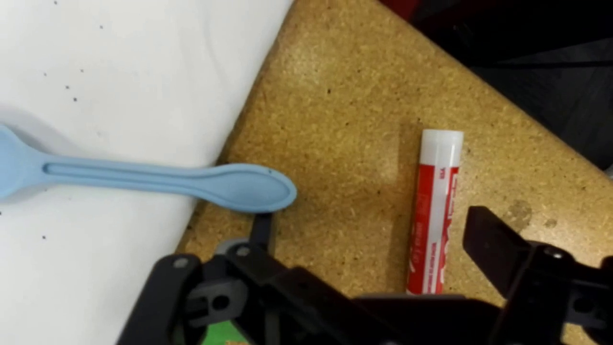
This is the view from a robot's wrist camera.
pixel (503, 308) or pixel (73, 243) in front	Pixel (503, 308).
pixel (482, 268) camera depth	145 mm.
the light blue spoon at pixel (230, 187) depth estimate	140 mm.
sensor-to-pixel (112, 261) distance	145 mm.
pixel (76, 116) camera depth	134 mm.
pixel (130, 169) observed depth	135 mm.
